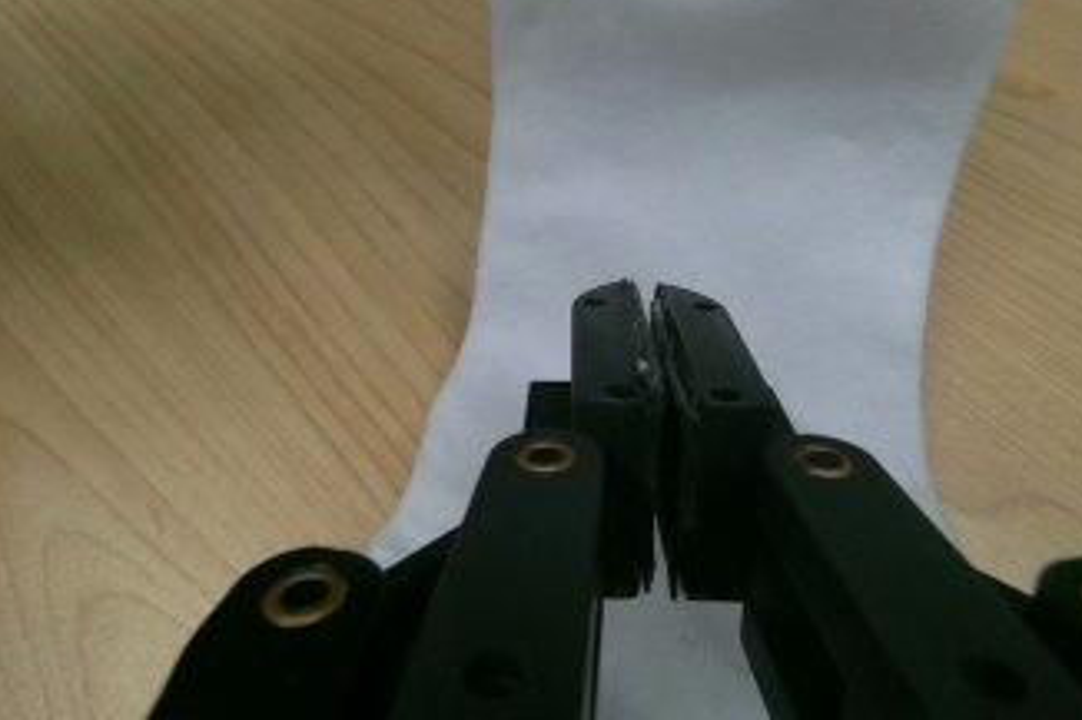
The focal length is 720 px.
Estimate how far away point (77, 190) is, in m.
0.170
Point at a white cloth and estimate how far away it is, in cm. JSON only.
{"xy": [741, 64], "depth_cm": 18.4}
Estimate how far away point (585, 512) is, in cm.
6.3
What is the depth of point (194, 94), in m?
0.186
